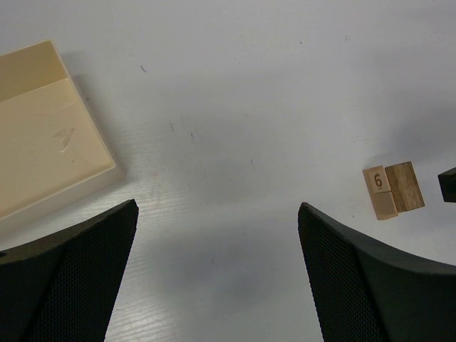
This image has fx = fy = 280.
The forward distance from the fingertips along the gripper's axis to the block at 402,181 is 13.3 centimeters.
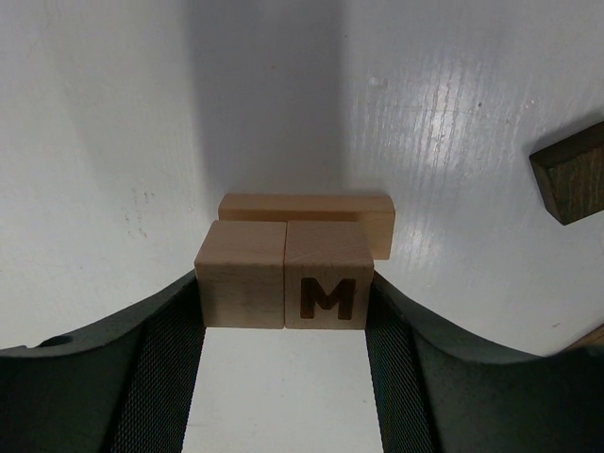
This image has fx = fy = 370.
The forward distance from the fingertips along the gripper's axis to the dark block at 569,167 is 2.5 centimeters.
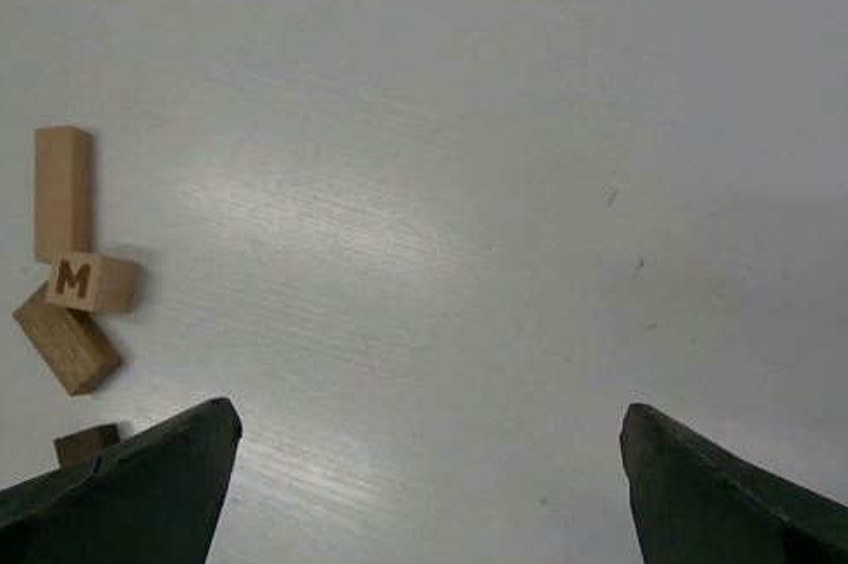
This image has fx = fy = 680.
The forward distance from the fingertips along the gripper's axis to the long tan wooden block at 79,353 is 14.2 centimeters.
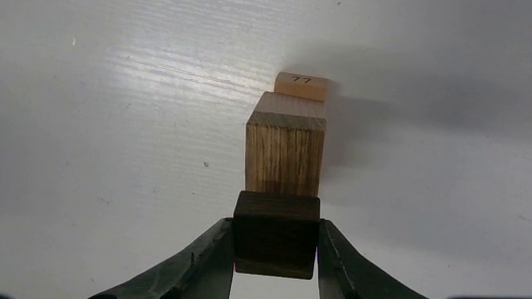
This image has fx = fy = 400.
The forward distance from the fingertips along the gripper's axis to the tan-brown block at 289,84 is 7.1 centimeters.
